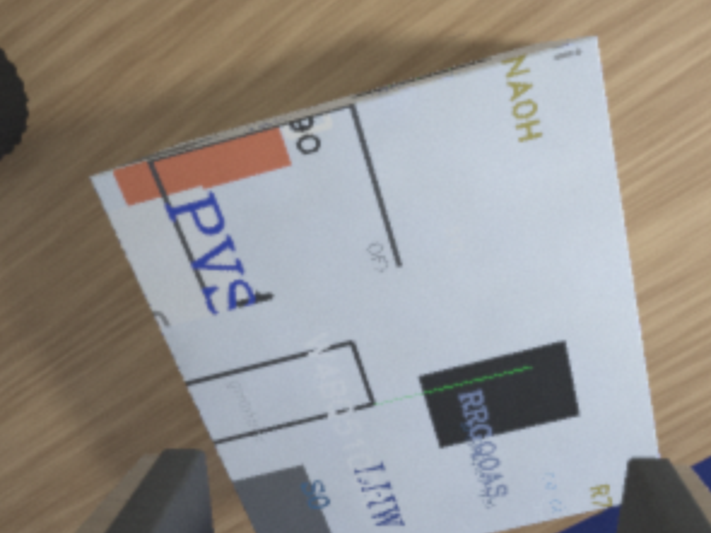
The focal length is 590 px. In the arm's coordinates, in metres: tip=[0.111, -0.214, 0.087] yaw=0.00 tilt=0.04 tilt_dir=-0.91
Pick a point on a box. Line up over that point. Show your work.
Box: pixel (403, 305)
Going straight down, the gripper lands at: (412, 302)
Offset right in the image ≈ -0.003 m
Offset up in the image ≈ -0.001 m
Image right, in the arm's axes = (cos(yaw), sin(yaw)) = (cos(0.00), sin(0.00)) = (1.000, 0.000)
Image up, in the arm's axes = (-sin(yaw), cos(yaw)) = (0.000, 1.000)
Move = offset right * image right + offset up * image up = -0.003 * (1.000, 0.000) + (-0.001) * (0.000, 1.000) = (-0.003, -0.001) m
New position = tip + move = (0.111, -0.214) + (-0.003, -0.001) = (0.108, -0.215) m
Distance to move = sqrt((-0.003)^2 + (-0.001)^2) = 0.003 m
Lined up before moving (within 0.02 m)? 0.003 < 0.02, so yes
